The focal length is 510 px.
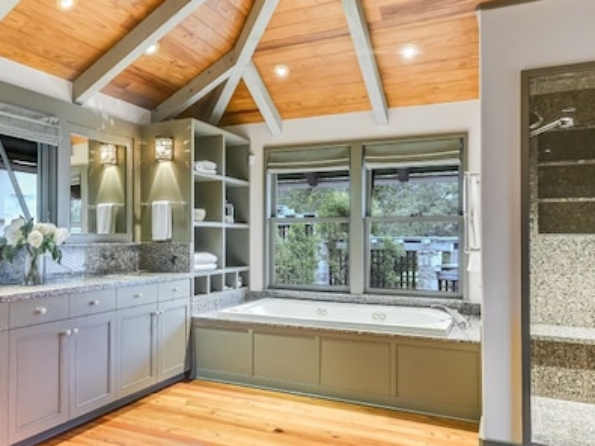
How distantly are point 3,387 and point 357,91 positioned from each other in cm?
374

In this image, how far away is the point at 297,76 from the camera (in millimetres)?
4677

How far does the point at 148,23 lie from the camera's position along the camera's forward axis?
351 centimetres

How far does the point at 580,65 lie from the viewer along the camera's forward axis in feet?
9.55

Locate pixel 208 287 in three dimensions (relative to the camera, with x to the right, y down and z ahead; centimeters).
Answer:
(-85, 61, 472)

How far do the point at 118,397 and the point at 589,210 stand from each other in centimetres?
374

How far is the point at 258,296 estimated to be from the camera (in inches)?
207

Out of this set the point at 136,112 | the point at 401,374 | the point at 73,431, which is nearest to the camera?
the point at 73,431

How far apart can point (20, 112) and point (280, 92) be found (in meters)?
2.43

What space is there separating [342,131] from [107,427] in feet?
11.2

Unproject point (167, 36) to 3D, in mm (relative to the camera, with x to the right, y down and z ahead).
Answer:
(-1022, -1456, 3895)

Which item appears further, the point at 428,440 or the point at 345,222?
the point at 345,222

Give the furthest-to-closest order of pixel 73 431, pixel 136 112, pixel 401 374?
pixel 136 112 > pixel 401 374 > pixel 73 431

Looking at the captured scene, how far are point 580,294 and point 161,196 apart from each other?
3.45 meters

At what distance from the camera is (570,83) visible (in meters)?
3.98

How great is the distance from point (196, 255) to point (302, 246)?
123 cm

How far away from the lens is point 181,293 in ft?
13.7

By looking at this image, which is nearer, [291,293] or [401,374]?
[401,374]

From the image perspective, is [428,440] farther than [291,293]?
No

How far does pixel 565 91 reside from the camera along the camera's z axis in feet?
13.5

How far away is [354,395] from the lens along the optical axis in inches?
151

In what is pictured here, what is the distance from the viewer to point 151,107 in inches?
186

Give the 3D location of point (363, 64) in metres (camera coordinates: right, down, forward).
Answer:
(0.51, -1.27, 4.20)
